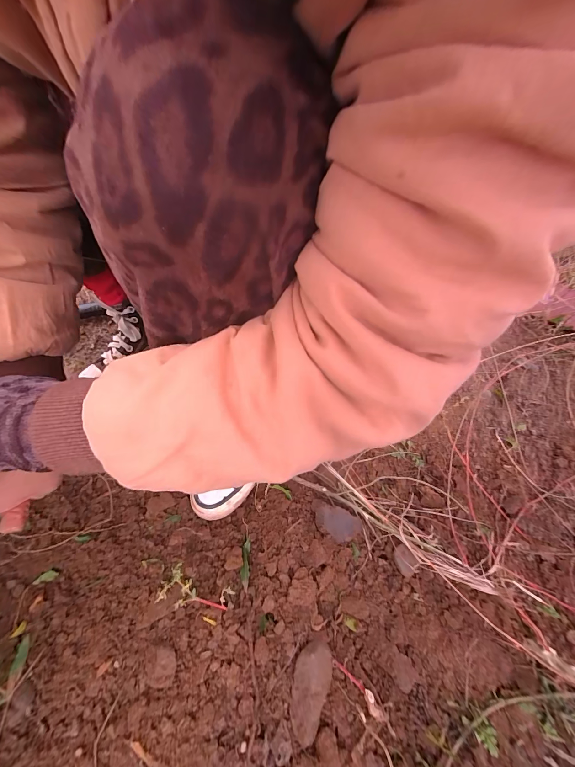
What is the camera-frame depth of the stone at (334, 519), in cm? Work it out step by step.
Edges: (312, 504), (360, 535)
Real span across the line of sight: about 7.1 cm
Span in pixels = sqrt((360 - 312)^2 + (535 - 504)^2) = 57 px
Focal length: about 300 px
Depth = focal length * real span / span in pixels = 300 * 7.1 / 57 = 37.4 cm
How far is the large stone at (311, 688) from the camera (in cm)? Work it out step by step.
Edges: (319, 640), (301, 748)
Real span across the line of sight: about 10.6 cm
Span in pixels = sqrt((319 - 301)^2 + (748 - 640)^2) = 109 px
Depth = focal length * real span / span in pixels = 300 * 10.6 / 109 = 29.2 cm
